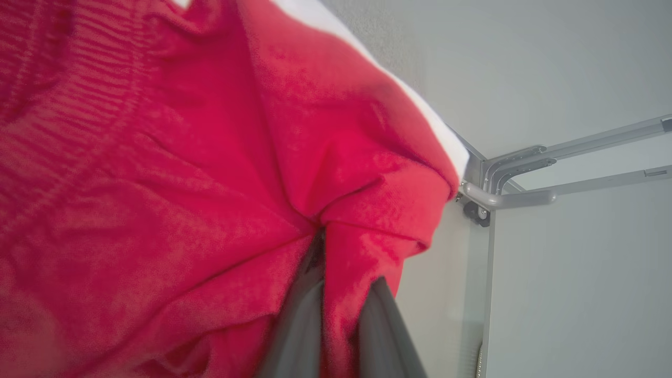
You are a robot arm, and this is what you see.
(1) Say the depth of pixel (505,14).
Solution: about 16.6 inches
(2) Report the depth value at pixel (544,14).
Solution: about 16.0 inches
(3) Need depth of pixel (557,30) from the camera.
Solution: about 16.5 inches
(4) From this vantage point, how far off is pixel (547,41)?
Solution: about 17.1 inches
